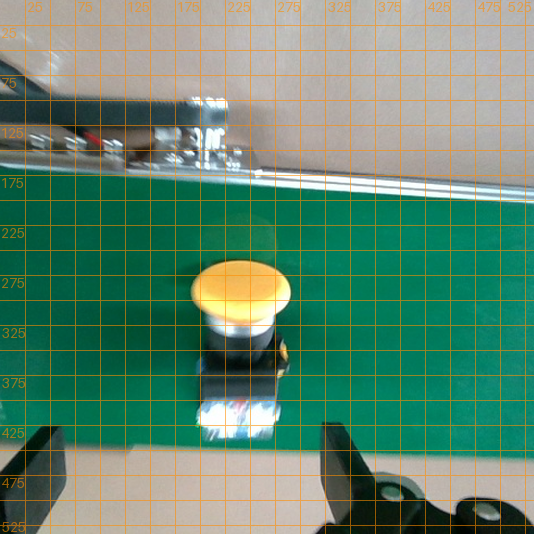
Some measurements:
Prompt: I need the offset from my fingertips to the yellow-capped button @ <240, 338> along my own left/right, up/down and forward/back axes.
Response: 1.8 cm to the right, 3.2 cm up, 2.2 cm forward.

